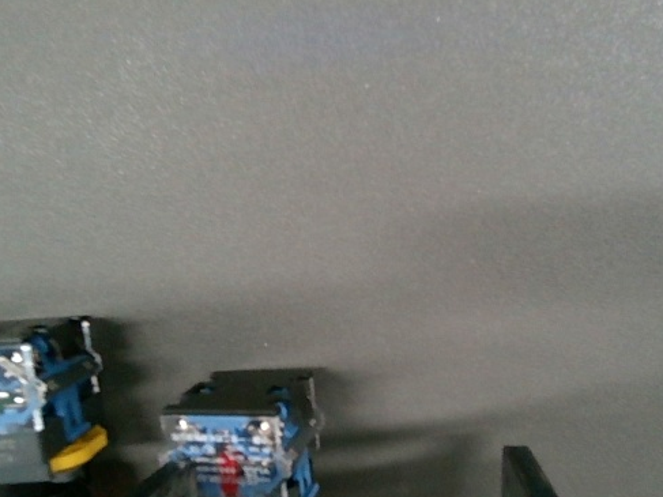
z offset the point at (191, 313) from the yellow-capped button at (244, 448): 30 mm
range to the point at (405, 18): 144 mm
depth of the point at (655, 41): 138 mm
